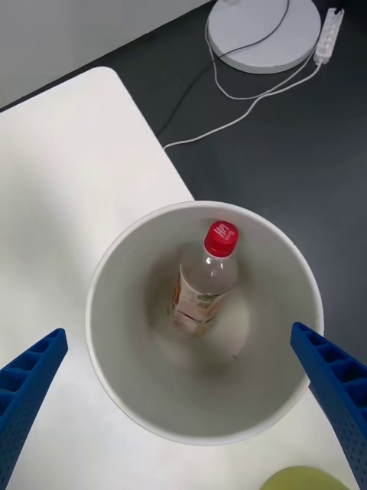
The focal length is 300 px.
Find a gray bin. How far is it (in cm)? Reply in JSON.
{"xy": [138, 383], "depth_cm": 29.4}
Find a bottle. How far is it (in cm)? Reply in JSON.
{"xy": [204, 288], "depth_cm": 33.1}
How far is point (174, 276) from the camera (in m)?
0.440
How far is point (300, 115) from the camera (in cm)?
139.4
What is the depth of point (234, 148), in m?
1.373
